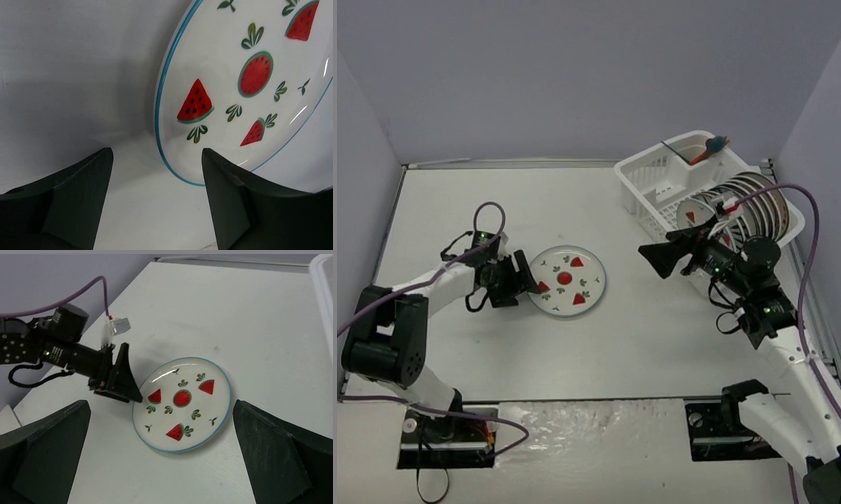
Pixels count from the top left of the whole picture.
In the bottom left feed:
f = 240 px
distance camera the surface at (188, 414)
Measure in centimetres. Approximately 45.6 cm
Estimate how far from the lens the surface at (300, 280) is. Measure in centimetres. Approximately 52.7 cm
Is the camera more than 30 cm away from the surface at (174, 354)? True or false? True
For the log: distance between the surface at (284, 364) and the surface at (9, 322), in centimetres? Approximately 47.2 cm
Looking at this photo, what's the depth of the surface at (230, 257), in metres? Approximately 0.692 m
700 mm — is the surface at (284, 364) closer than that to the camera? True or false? True
